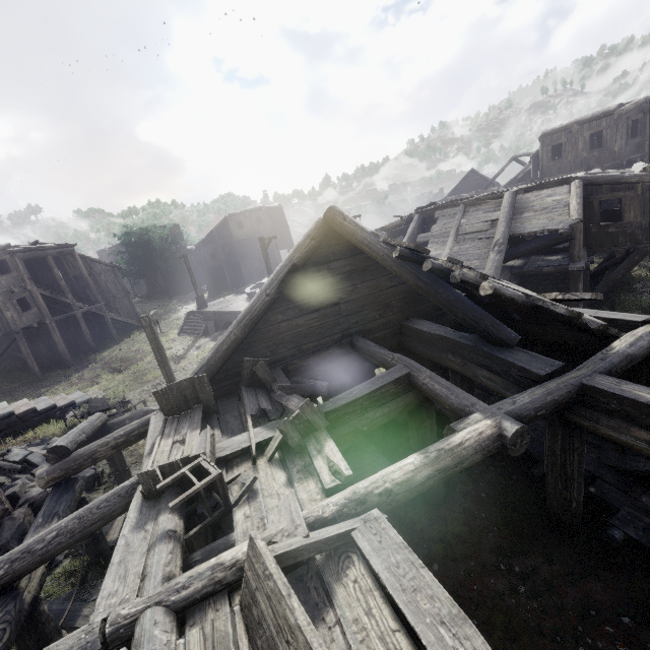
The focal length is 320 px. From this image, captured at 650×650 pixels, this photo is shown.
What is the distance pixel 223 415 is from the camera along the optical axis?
6.56 meters

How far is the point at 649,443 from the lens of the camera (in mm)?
4172

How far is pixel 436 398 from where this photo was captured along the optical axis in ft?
17.7

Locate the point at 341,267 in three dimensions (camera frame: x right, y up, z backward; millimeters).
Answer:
(410, 1406, -7961)

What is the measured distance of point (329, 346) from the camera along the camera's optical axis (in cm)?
811

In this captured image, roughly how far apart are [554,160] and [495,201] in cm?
1117

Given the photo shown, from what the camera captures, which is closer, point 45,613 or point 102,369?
point 45,613

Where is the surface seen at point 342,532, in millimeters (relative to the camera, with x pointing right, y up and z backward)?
(177, -2071, -3240)

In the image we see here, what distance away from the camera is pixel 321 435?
196 inches

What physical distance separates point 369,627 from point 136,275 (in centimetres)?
5016

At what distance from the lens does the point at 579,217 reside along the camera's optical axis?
40.4ft

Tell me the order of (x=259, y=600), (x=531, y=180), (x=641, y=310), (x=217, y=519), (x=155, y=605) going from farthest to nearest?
1. (x=531, y=180)
2. (x=641, y=310)
3. (x=217, y=519)
4. (x=155, y=605)
5. (x=259, y=600)

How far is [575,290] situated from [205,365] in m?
14.3

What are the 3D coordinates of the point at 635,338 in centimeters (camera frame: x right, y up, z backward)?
(509, -22, -533)

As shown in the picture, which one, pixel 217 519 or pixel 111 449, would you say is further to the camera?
pixel 111 449

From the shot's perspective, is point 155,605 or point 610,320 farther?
point 610,320

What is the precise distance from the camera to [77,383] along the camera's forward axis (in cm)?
2267

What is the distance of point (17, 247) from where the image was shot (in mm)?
24312

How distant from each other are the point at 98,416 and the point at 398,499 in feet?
26.8

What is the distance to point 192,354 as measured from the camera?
20.5 meters

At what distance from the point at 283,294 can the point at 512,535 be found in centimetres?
678

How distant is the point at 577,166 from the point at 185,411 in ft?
87.6

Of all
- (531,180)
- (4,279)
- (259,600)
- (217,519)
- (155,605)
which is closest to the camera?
(259,600)
